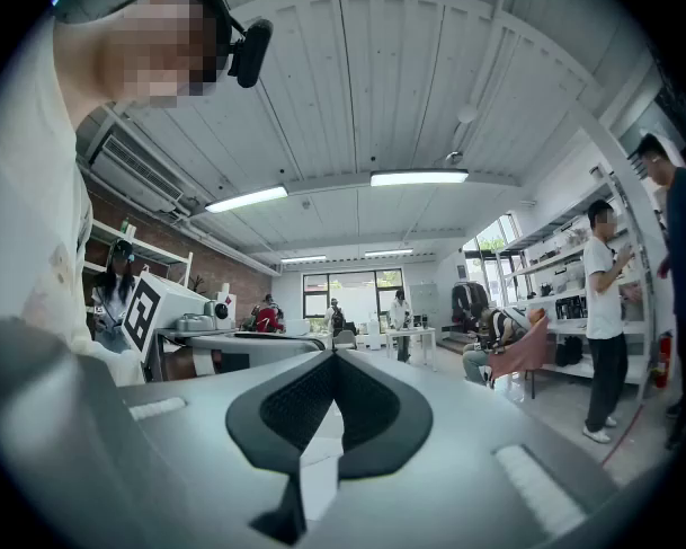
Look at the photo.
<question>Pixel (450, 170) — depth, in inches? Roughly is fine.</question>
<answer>~63 inches</answer>
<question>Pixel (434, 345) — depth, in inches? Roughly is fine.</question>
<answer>~106 inches</answer>
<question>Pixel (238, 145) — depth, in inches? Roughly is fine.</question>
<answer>~58 inches</answer>
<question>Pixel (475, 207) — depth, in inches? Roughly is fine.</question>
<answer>~111 inches</answer>
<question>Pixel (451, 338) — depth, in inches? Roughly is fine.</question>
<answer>~176 inches</answer>
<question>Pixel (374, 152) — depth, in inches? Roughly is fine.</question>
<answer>~70 inches</answer>
